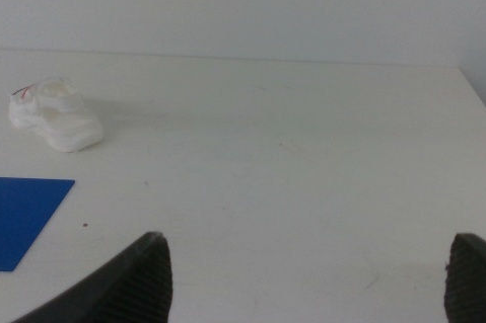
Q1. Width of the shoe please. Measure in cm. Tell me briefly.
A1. Just about 5.2 centimetres.

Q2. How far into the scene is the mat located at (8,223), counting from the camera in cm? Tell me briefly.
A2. The camera is 34.3 centimetres from the mat.

